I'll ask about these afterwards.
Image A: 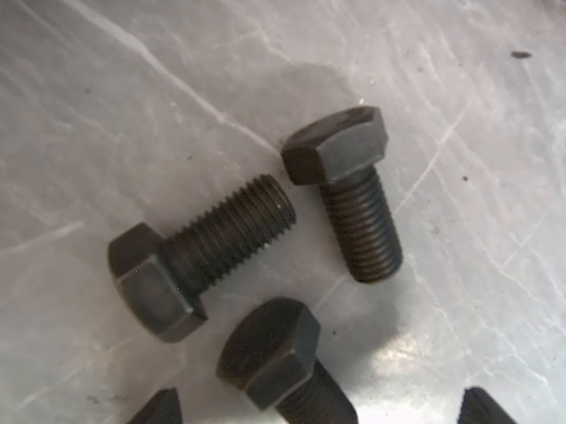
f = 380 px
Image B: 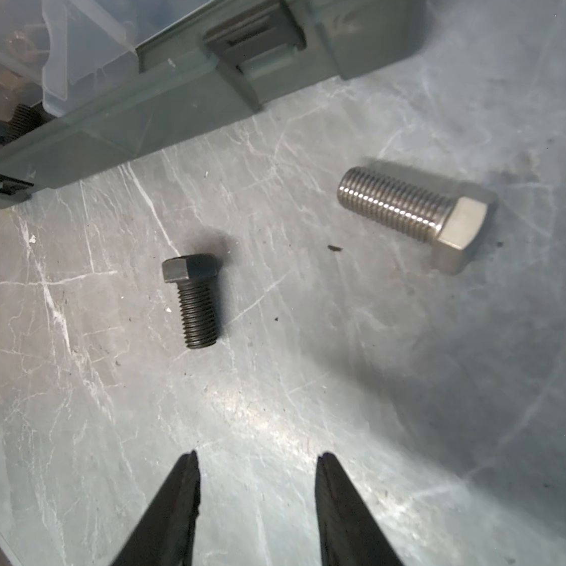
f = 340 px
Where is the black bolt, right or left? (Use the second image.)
Left.

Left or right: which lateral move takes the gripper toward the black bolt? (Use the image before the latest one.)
Left.

